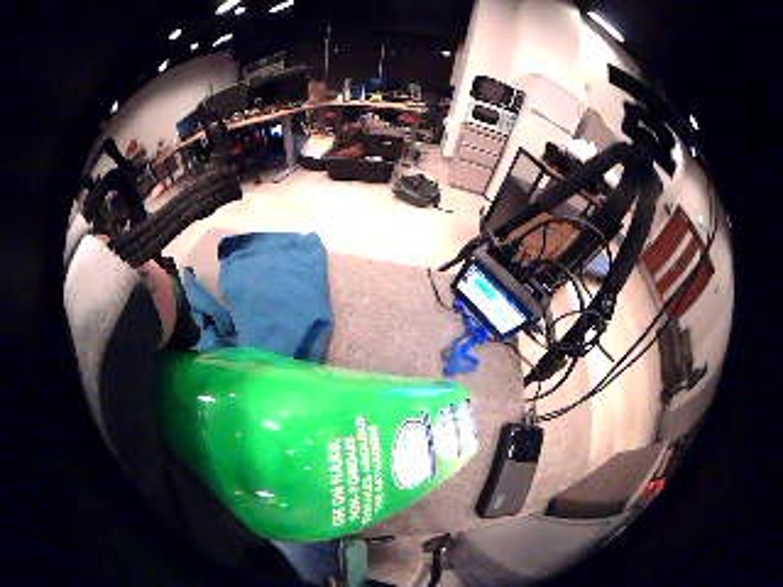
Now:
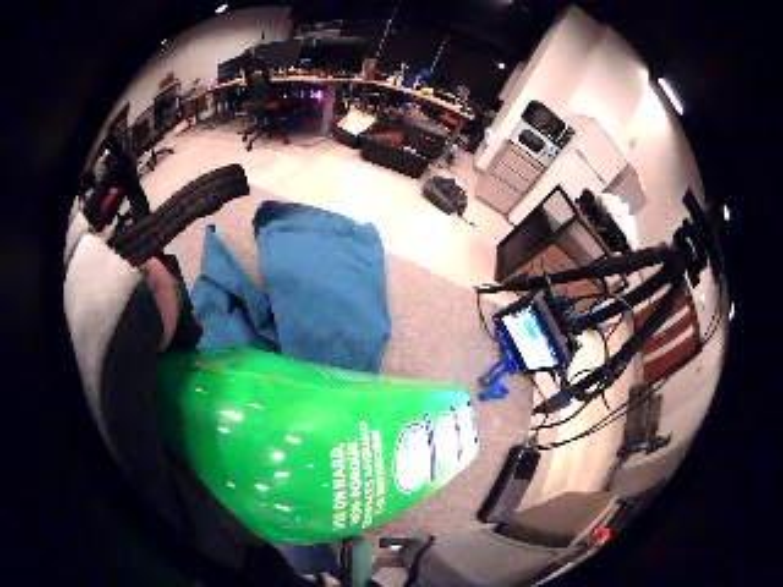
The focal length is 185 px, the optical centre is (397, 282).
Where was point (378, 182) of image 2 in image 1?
[349, 196]
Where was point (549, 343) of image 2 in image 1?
[509, 298]
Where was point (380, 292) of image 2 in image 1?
[320, 287]
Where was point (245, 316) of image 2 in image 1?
[215, 329]
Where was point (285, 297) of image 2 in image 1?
[244, 309]
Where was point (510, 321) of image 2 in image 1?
[464, 287]
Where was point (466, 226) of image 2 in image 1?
[444, 215]
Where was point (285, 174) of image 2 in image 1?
[262, 212]
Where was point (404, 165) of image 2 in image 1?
[371, 173]
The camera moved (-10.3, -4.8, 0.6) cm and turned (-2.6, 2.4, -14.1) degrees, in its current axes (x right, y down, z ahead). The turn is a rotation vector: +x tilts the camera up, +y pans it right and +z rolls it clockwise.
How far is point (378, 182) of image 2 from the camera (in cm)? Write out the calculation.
Match in image 1: (349, 196)
Lens distortion: too large to triangulate
Depth ≈ 130.0 cm
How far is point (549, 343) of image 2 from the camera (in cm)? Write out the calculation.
Match in image 1: (509, 298)
Lens distortion: too large to triangulate
Depth ≈ 22.2 cm
